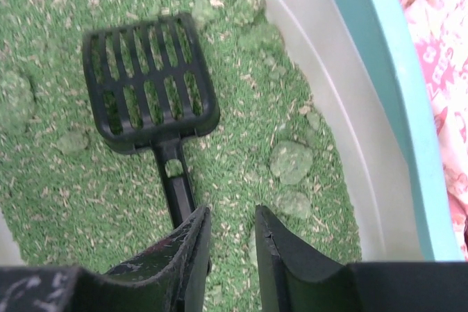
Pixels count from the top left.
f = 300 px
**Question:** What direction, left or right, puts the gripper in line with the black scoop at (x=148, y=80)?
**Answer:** left

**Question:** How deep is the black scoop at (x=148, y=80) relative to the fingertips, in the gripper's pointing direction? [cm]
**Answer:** 12.5

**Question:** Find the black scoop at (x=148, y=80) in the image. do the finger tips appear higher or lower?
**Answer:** lower

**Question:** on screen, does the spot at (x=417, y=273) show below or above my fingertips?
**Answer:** below

